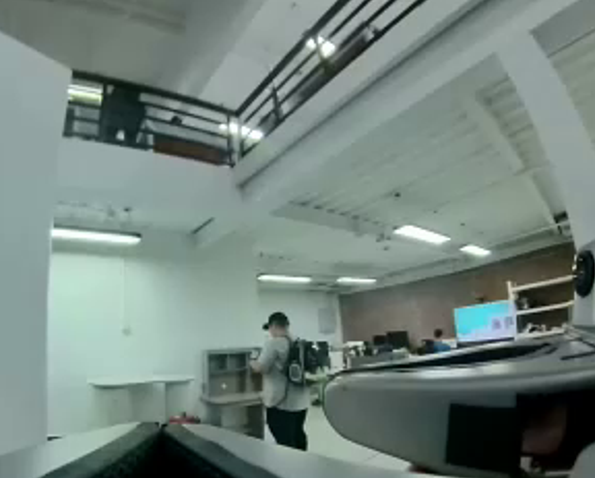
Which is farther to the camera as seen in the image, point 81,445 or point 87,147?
point 87,147

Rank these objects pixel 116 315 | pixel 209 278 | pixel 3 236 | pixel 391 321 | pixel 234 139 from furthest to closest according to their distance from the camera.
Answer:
pixel 391 321 → pixel 209 278 → pixel 234 139 → pixel 116 315 → pixel 3 236

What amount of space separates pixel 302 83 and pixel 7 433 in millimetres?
3080

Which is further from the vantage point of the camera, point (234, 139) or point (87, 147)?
point (234, 139)

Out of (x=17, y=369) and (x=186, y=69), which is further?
(x=186, y=69)

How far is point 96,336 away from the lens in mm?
2540

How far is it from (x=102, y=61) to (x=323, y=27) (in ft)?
10.689

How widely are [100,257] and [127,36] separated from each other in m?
3.174

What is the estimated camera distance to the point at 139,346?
2.829 metres

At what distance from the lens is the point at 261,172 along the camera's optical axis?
2.790 m

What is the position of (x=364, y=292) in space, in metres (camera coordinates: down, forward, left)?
(0.938, 5.914, -1.219)

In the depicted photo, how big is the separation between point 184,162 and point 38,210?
216.7cm

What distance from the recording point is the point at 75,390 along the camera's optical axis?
2247 millimetres

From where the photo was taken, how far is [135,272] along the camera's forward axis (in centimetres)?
300.5

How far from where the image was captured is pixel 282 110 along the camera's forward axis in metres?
3.126

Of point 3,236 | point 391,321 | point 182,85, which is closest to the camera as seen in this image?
point 3,236

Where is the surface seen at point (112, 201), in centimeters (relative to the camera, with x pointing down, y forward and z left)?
(-36.1, 235.5, 154.6)

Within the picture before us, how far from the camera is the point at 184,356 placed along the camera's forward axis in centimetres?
315.3

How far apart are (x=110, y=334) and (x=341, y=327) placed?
13.476 feet

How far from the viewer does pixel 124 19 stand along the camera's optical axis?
10.822ft

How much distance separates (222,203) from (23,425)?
2.506 meters

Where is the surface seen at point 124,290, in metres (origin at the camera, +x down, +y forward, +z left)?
(0.538, 2.873, 1.757)

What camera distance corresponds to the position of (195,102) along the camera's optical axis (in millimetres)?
2805
